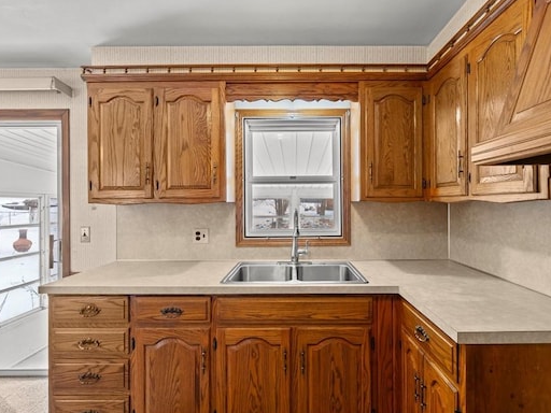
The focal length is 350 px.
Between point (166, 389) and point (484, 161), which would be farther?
point (166, 389)

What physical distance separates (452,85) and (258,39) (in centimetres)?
136

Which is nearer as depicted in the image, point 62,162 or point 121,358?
point 121,358

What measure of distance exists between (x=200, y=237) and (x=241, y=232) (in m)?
0.31

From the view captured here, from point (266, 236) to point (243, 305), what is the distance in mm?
837

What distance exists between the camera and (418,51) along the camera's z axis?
2.59 meters

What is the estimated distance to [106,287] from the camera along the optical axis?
2009 millimetres

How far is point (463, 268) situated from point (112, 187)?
2.39m

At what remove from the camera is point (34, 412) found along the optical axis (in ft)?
8.32

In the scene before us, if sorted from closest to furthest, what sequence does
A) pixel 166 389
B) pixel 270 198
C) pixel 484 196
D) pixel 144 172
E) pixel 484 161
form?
pixel 484 161 → pixel 484 196 → pixel 166 389 → pixel 144 172 → pixel 270 198

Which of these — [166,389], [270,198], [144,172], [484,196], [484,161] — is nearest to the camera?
[484,161]

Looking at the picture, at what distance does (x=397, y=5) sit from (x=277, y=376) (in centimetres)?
225

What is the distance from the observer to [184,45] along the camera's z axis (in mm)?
2642

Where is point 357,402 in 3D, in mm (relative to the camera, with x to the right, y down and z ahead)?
(453, 1075, 1922)

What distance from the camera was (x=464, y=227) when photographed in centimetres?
235

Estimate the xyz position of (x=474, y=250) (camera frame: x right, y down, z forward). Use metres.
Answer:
(1.29, 0.28, 2.23)

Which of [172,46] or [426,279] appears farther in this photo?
[172,46]

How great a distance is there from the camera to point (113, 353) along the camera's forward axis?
6.65 feet

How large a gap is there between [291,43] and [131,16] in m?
1.06

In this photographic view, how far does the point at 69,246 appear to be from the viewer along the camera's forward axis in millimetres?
2914

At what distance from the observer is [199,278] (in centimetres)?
216

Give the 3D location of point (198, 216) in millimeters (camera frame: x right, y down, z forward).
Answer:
(-574, 76, 2696)

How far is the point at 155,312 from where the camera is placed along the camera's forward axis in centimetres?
201
